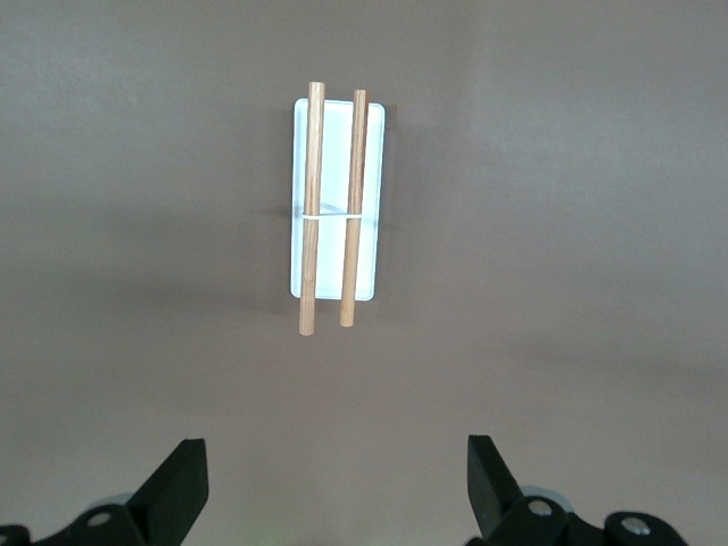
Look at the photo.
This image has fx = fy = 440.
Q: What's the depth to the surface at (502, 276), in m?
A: About 0.575 meters.
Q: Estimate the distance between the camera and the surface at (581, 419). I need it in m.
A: About 0.628 meters.
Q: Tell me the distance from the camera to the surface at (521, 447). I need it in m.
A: About 0.635 meters.
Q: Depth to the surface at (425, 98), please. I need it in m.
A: About 0.522 meters.
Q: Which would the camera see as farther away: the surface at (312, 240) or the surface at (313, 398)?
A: The surface at (313, 398).
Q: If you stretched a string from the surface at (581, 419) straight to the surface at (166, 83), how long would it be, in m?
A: About 0.700 meters.
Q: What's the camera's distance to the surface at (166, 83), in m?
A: About 0.507 meters.
